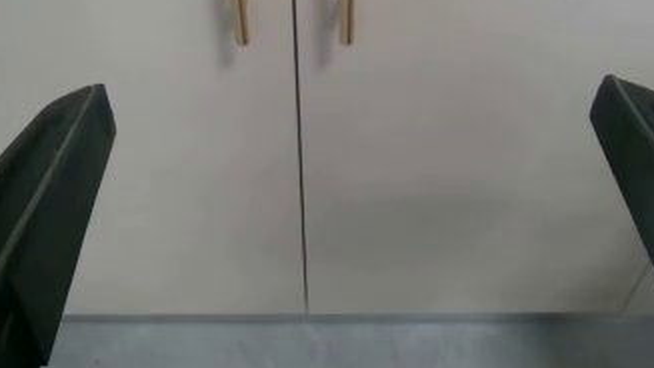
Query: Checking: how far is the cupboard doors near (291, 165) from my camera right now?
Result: 23.8 inches
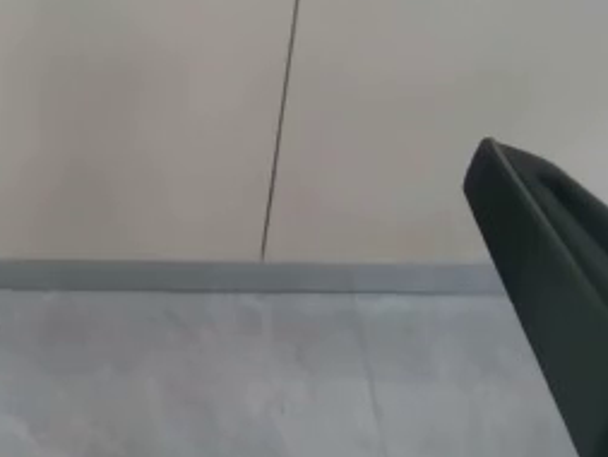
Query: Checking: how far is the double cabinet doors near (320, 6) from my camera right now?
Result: 23.4 inches
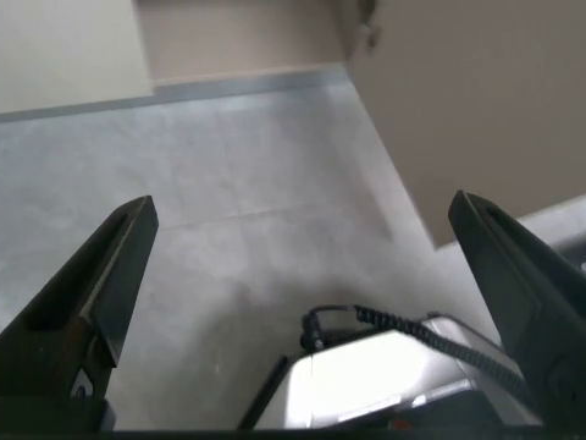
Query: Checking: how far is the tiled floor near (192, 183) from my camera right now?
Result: 29.3 inches
